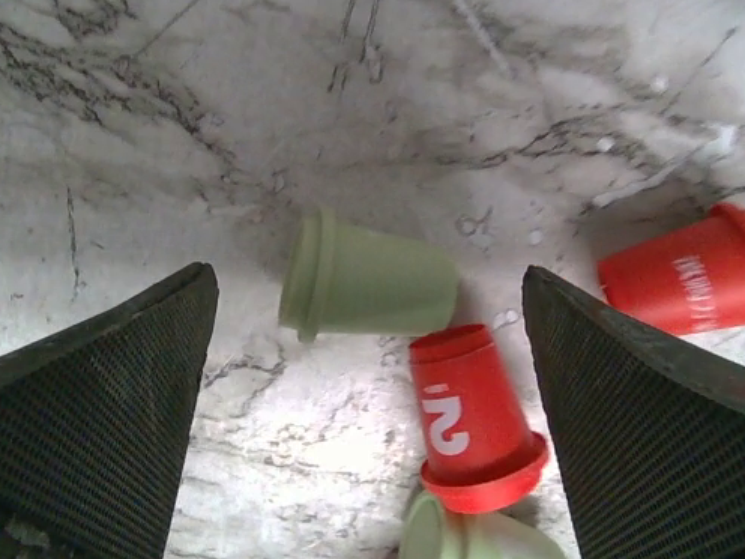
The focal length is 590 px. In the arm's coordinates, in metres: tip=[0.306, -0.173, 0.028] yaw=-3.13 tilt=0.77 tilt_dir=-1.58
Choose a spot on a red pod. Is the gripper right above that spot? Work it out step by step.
Red pod: at (485, 456)
Going straight down, the gripper lands at: (348, 277)
Gap right in the image ≈ 0.035 m
Gap up in the image ≈ -0.046 m
Image right, in the arm's axes = (cos(yaw), sin(yaw)) = (cos(-3.13), sin(-3.13)) = (-1.000, -0.012)
Image up, in the arm's axes = (-sin(yaw), cos(yaw)) = (0.012, -1.000)
Move = gap right × image right + gap up × image up = 0.035 × (-1.000, -0.012) + (-0.046) × (0.012, -1.000) = (-0.036, 0.046) m
Goal = tip + move = (0.306, -0.173) + (-0.036, 0.046) = (0.270, -0.127) m
Length of the move = √((-0.036)² + 0.046²) = 0.058 m
Lined up (within 0.02 m)? 0.058 ≥ 0.02, so no
